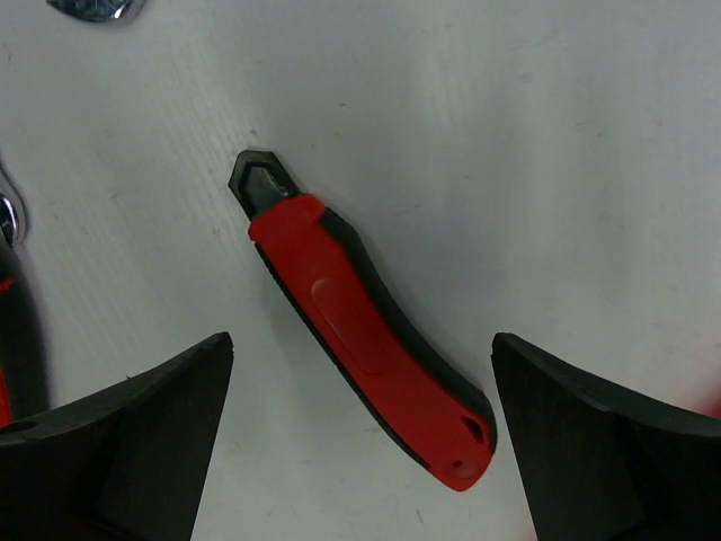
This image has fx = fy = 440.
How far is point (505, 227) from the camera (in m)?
0.16
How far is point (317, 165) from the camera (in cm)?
14.9
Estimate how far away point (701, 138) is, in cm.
14.4
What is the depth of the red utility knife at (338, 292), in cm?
17.0
